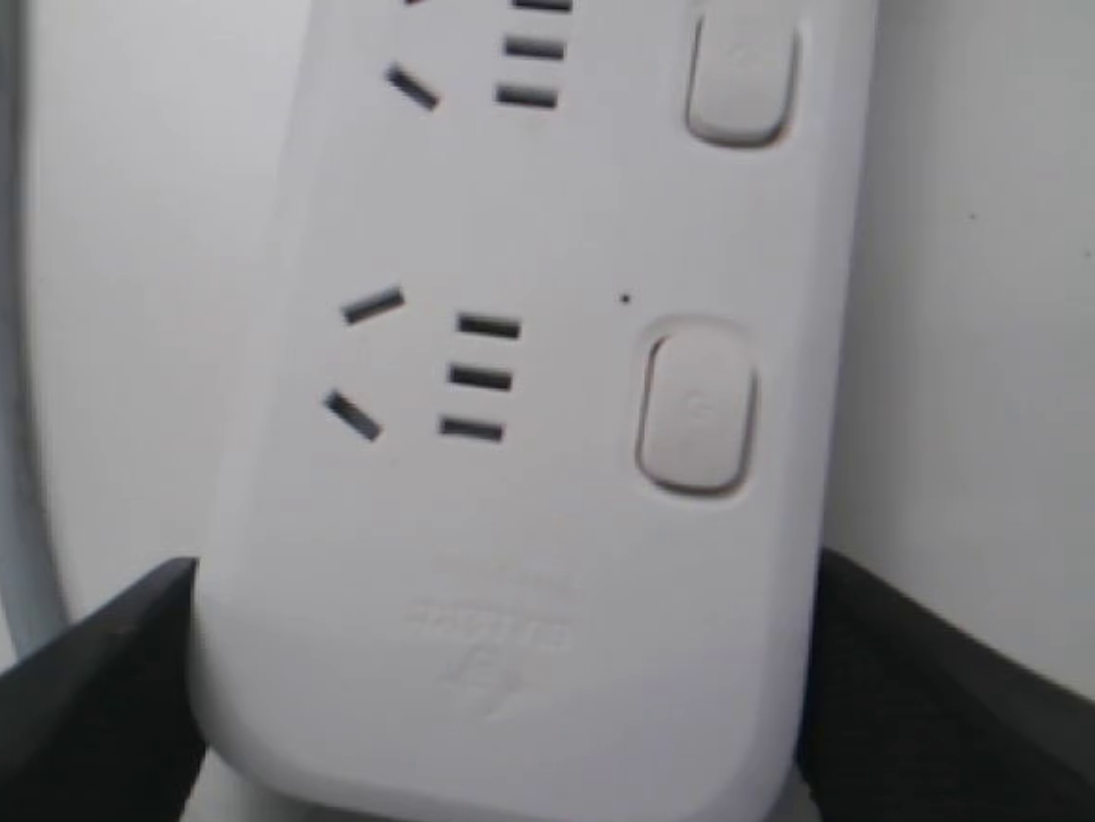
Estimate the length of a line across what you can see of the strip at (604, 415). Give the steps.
Physical size ≈ 6.6 cm
Opposite edges: (255, 378), (830, 440)
Size in the image = √((830 − 255)² + (440 − 378)²) = 578 px
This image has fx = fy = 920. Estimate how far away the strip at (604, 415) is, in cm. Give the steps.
Depth = focal length × physical size / size in the image = 920 × 6.6 / 578 = 10.5 cm
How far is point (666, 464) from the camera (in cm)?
10.3
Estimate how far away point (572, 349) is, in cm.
10.5
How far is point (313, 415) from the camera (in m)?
0.106
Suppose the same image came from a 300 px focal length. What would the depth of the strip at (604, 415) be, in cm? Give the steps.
Depth = focal length × physical size / size in the image = 300 × 6.6 / 578 = 3.4 cm
